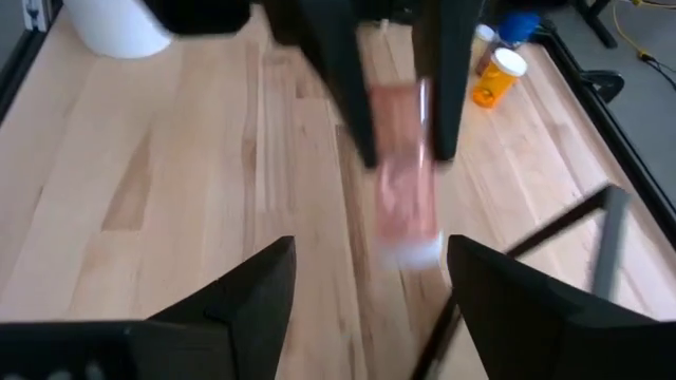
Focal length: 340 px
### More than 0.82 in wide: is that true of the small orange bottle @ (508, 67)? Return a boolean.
true

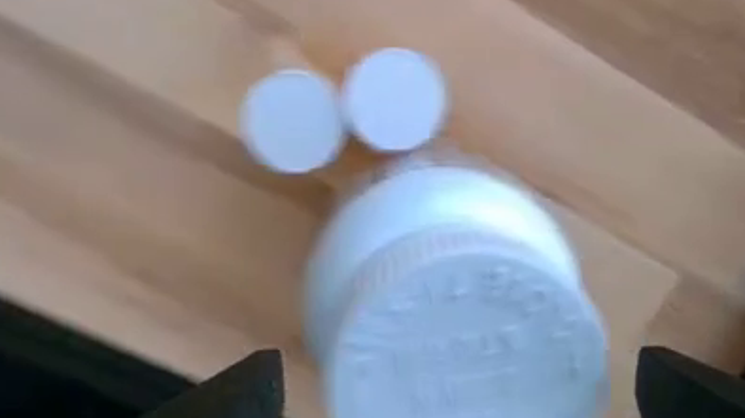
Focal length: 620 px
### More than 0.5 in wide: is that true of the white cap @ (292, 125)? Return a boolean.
true

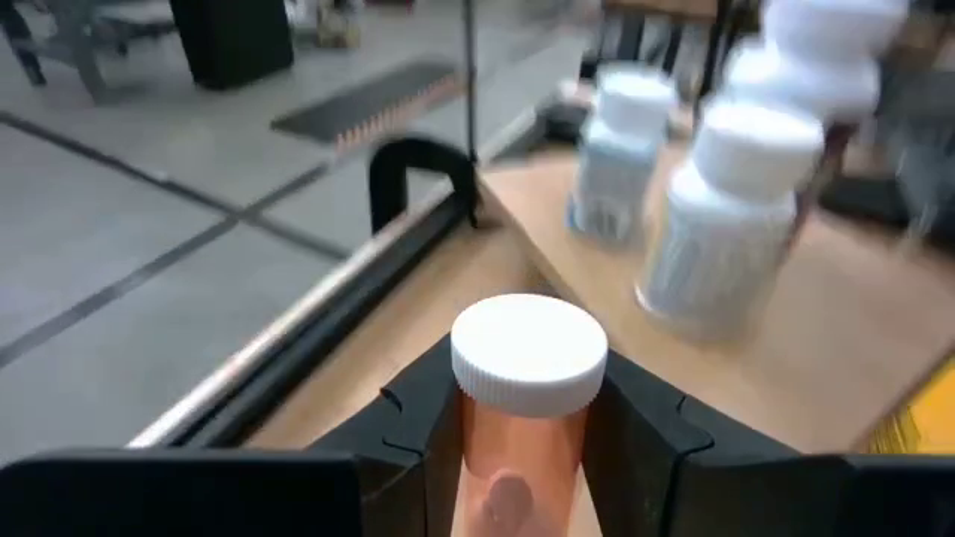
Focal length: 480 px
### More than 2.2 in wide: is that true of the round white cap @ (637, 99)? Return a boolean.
false

